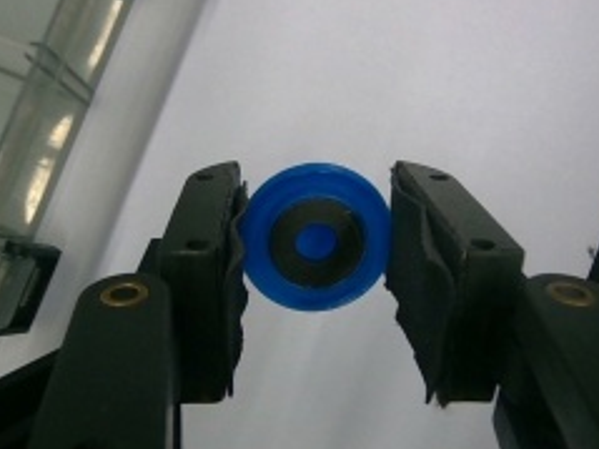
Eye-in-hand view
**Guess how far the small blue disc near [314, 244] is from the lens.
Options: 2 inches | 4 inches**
4 inches

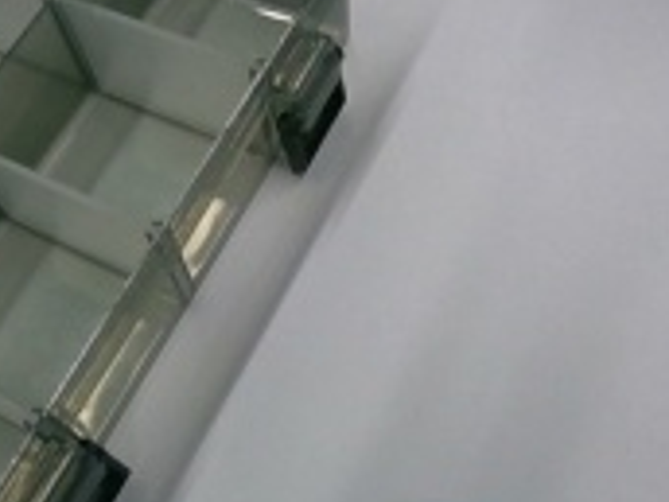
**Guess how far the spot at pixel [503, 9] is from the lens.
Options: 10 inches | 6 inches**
10 inches

